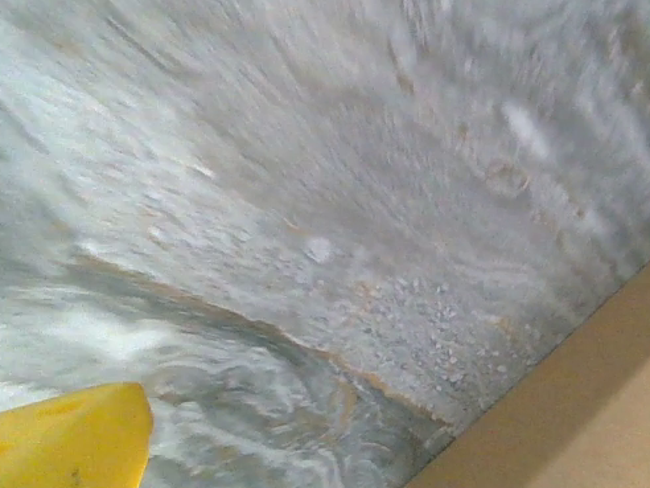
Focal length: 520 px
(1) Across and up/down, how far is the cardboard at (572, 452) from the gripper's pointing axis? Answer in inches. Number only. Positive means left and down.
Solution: -2.4, 3.3
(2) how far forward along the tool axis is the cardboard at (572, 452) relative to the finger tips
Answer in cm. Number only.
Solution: 6.1
